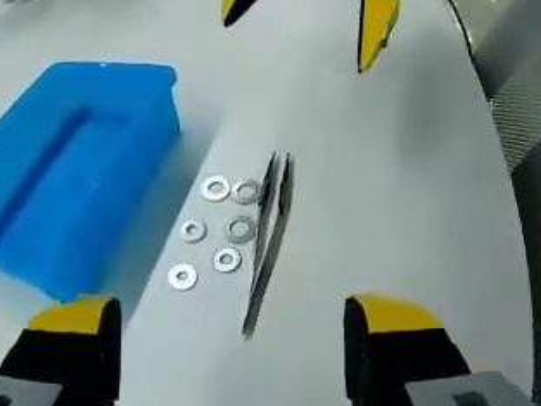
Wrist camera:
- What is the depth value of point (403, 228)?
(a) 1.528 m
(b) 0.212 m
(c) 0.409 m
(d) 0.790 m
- b
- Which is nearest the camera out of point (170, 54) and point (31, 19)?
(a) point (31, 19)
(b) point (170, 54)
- b
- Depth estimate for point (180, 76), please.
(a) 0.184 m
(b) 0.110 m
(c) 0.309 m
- c
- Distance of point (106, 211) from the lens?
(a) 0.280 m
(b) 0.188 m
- b
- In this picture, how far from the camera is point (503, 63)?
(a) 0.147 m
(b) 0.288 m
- b
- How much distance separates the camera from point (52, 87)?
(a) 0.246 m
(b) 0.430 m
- a
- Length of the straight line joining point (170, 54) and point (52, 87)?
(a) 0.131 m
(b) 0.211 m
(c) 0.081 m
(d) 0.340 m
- a
